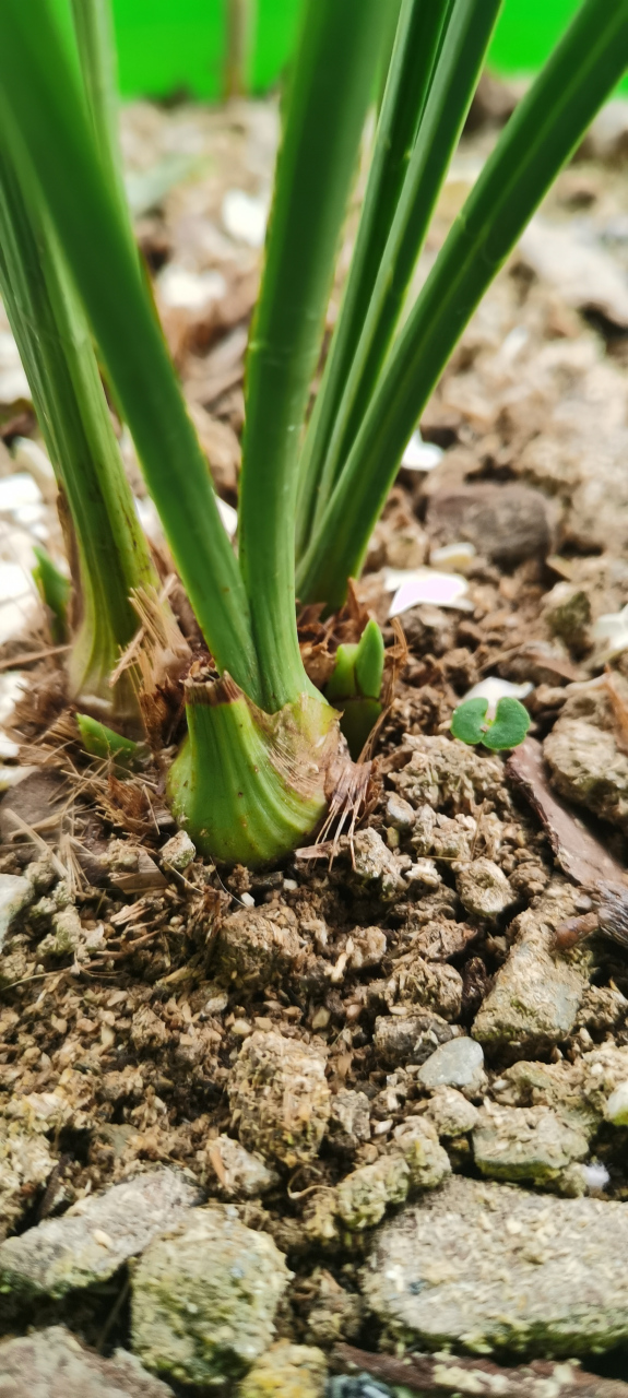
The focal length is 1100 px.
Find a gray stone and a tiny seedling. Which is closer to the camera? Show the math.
Gray stone: at (208, 1298), depth ~ 14.8 cm
Tiny seedling: at (494, 727), depth ~ 20.2 cm
Compare the depths: 14.8 < 20.2
Closer to the camera: gray stone
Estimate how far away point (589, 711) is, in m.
0.213
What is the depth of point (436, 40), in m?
0.165
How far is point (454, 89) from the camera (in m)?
0.164
